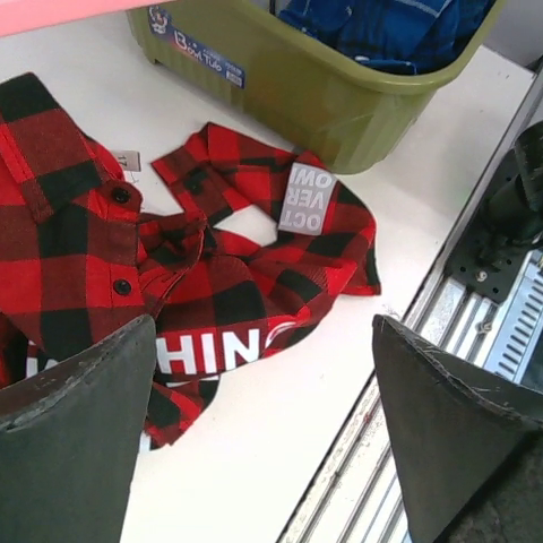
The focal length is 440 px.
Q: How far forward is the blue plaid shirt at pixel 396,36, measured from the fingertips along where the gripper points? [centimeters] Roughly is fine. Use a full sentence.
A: The remaining forward travel before the fingers are even with the blue plaid shirt is 31 cm.
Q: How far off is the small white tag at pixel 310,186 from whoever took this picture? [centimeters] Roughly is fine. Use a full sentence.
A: The camera sees the small white tag at pixel 310,186 at a depth of 45 cm.
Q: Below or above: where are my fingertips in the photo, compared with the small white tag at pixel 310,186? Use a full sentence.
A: In the photo, the fingertips are below the small white tag at pixel 310,186.
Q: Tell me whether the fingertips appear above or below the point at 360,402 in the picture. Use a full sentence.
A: In the picture, the fingertips are above the point at 360,402.
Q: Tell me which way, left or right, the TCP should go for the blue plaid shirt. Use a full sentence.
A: To reach the blue plaid shirt, the hand has to go right.
